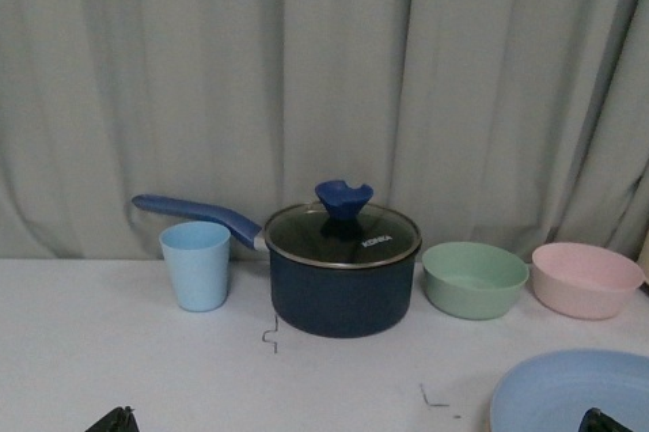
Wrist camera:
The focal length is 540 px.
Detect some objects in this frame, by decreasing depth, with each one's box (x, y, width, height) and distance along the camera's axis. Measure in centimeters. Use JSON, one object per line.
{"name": "pink bowl", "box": [532, 243, 113, 76], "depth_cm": 66.1}
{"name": "green bowl", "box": [422, 242, 108, 79], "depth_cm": 66.1}
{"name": "light blue cup", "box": [159, 221, 72, 91], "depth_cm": 56.9}
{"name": "dark blue saucepan", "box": [133, 181, 288, 157], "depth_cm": 52.3}

